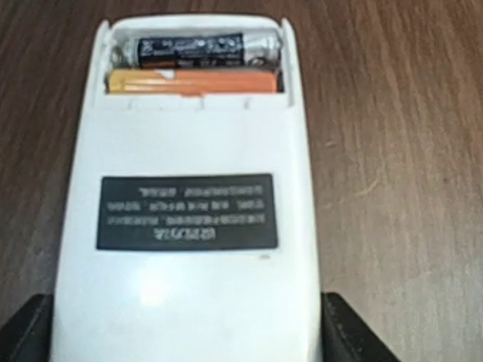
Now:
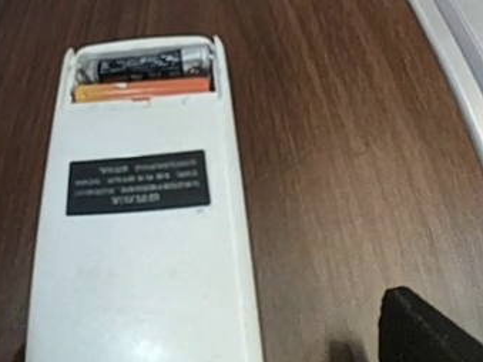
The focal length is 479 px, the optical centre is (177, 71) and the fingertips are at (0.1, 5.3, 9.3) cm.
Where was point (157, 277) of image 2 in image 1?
[208, 340]
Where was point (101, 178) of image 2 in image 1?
[142, 203]
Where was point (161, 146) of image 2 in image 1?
[218, 163]
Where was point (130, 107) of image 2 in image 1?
[179, 107]
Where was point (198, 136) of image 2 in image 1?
[265, 153]
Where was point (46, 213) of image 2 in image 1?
[70, 242]
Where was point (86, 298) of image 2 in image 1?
[119, 360]
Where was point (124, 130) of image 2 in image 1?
[171, 138]
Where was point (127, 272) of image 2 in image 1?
[166, 330]
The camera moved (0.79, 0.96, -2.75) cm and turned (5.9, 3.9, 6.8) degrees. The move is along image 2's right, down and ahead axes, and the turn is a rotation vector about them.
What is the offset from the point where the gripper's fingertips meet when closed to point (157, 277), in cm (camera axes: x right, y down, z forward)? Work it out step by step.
In image 1: (208, 340)
Lens distortion: too large to triangulate
Estimated depth ≈ 10.3 cm
Right of the camera ≈ -0.5 cm
Down from the camera ≈ 4.7 cm
Offset = (right, down, depth) - fingertips = (-0.5, 4.7, 10.3) - (0.1, 5.3, 9.3) = (-0.6, -0.6, 1.0) cm
Would the fingertips close on that exact spot? maybe
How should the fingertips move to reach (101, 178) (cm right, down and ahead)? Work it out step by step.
In image 1: (142, 203)
Lens distortion: small
With the camera's turn undone = (142, 203) rotated by (-5.9, -3.9, -6.8) degrees = (127, 264)
Shift in y = 264 - 178 = 86 px
Pixels from centre = 264 - 71 = 193 px
Depth = (focal length · move down - pixels from centre · move ahead) / shift = (479 · 0.96 - 193 · (-2.75)) / 86 = (459.84 - (-530.75)) / 86 = 990.59 / 86 = 11.5 cm
Right of the camera = (x - centre x) · depth / focal length = (101 - 177) · 11.5 / 479 = -1.8 cm
Down from the camera = (y - centre y) · depth / focal length = (178 - 71) · 11.5 / 479 = 2.6 cm
Offset = (right, down, depth) - fingertips = (-1.8, 2.6, 11.5) - (0.1, 5.3, 9.3) = (-1.9, -2.7, 2.2) cm
Would the fingertips close on that exact spot? no
